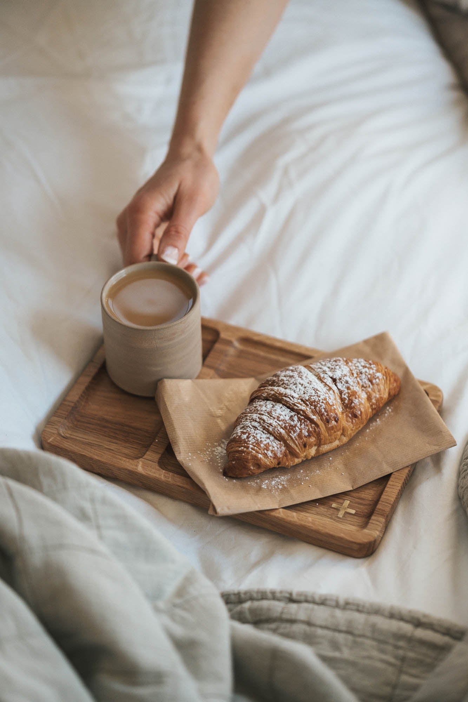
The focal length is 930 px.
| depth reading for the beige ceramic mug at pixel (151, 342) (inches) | 30 |
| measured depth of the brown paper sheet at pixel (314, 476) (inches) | 29 |
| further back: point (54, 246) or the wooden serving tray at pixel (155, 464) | point (54, 246) |
